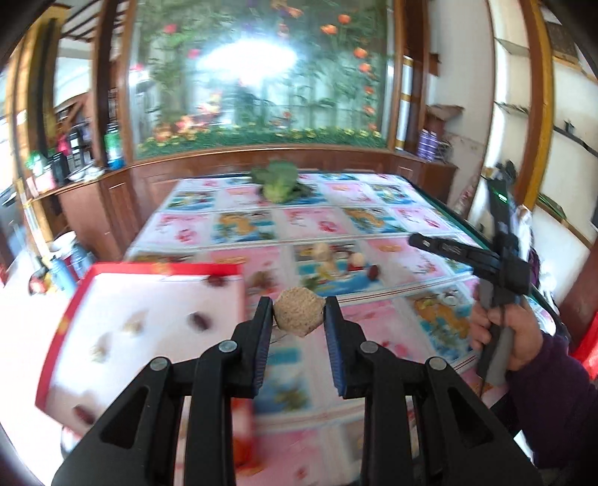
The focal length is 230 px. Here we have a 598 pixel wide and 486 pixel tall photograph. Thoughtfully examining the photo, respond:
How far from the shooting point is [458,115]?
1.284 meters

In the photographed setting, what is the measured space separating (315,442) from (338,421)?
0.031m

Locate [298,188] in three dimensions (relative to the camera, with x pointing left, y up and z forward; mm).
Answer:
(-6, 141, 551)

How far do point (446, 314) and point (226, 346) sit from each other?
328mm

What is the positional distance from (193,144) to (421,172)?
1.553 metres

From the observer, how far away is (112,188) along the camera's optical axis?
1.061 m

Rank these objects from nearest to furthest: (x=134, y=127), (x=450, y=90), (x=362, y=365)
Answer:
(x=362, y=365) → (x=134, y=127) → (x=450, y=90)

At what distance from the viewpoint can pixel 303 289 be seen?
0.118m

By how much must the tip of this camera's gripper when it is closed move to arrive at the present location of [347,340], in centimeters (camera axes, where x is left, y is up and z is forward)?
(-2.1, -0.3, -4.6)

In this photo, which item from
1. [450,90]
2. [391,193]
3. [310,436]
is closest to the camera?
[310,436]

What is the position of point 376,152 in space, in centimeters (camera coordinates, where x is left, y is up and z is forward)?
(-55.4, 65.0, 142.9)

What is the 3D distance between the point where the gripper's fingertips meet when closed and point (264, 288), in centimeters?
19.6

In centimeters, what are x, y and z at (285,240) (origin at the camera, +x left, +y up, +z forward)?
(2.0, 1.0, 42.2)

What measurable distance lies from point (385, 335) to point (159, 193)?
1.488m

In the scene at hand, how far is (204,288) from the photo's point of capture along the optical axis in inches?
11.97

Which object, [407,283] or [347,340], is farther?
[407,283]

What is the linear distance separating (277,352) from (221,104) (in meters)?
1.388

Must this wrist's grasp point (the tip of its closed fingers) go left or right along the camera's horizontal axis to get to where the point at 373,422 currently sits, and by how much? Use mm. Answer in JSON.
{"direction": "right", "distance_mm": 21}

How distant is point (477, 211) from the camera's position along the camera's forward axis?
1.202 m

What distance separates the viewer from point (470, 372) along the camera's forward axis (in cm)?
19.3

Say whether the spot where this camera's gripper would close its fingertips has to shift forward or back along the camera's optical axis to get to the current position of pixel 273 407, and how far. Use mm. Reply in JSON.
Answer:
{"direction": "forward", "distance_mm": 51}

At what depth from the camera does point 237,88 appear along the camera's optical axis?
110.9 centimetres

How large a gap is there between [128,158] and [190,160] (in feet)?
1.470

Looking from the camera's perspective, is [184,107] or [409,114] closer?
[184,107]

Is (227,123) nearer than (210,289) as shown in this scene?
No

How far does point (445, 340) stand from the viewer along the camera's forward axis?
24.2 centimetres

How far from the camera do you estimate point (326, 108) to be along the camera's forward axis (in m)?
1.311
